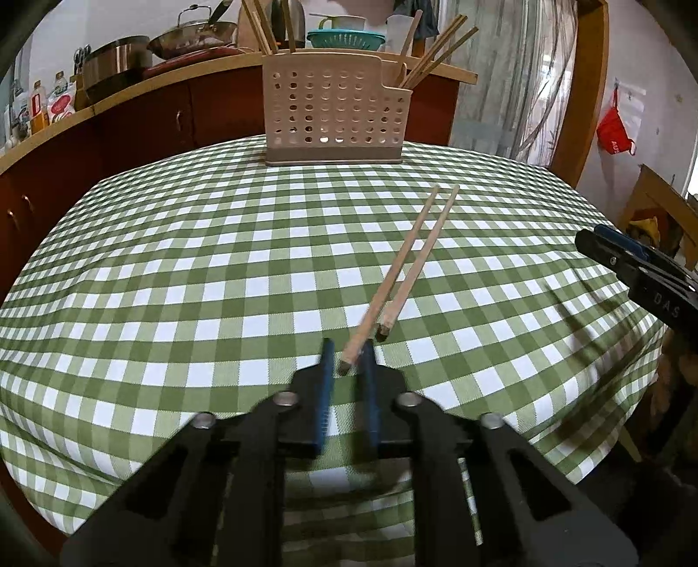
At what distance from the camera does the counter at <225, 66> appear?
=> roughly 44.3 cm
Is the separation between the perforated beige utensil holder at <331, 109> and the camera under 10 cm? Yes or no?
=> no
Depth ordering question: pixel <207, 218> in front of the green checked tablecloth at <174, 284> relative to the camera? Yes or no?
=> no
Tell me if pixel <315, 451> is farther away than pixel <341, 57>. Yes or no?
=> no
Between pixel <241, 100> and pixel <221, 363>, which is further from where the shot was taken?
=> pixel <241, 100>
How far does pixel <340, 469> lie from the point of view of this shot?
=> roughly 8.8 cm
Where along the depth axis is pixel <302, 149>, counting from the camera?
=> roughly 30.0 cm
